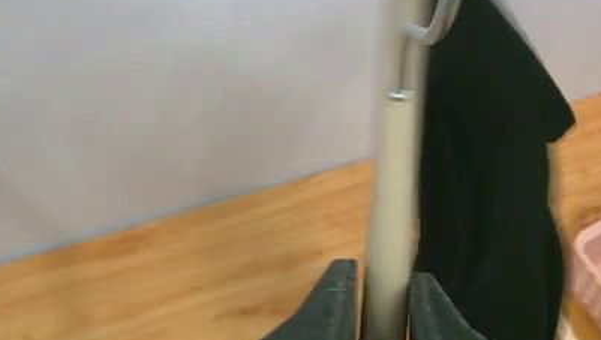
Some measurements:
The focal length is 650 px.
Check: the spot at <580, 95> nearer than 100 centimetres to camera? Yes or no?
Yes.
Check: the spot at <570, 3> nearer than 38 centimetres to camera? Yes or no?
No.
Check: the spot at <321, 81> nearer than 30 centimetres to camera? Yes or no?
No.
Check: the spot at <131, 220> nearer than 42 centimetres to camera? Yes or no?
No.
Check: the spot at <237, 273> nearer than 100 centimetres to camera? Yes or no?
Yes.
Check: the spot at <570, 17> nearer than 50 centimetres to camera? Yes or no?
No.
